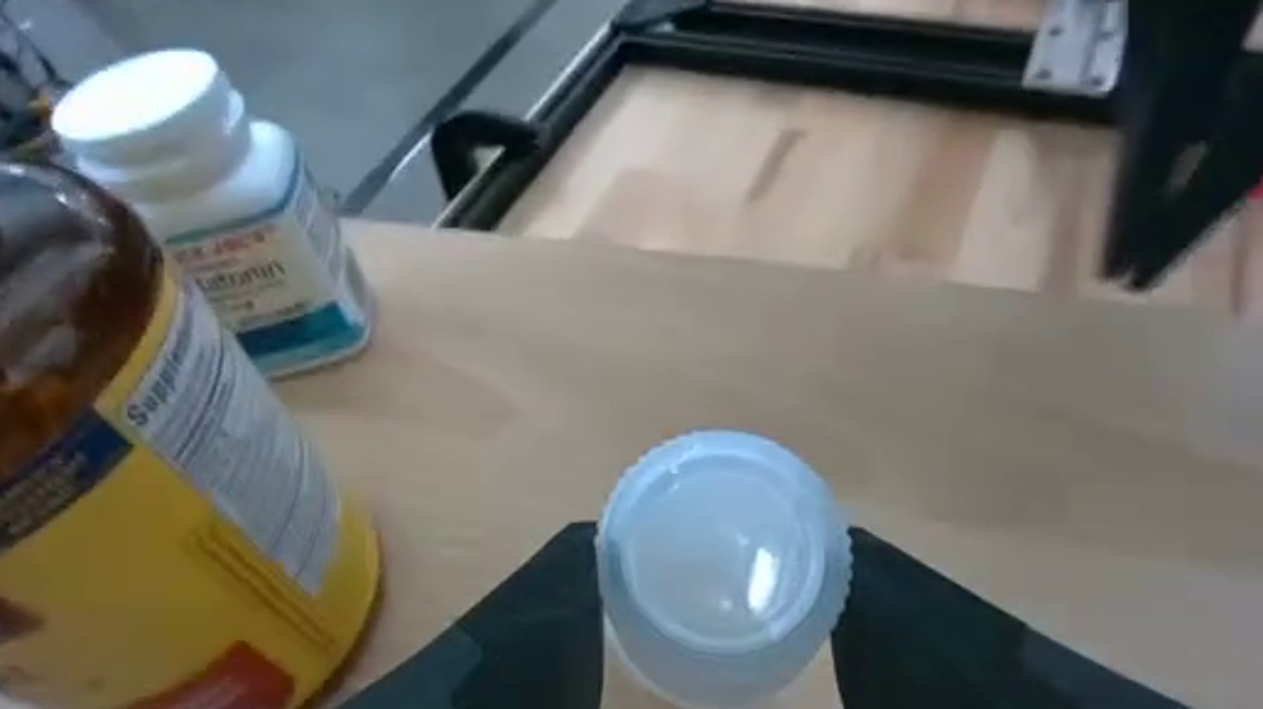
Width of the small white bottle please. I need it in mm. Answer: 32 mm.
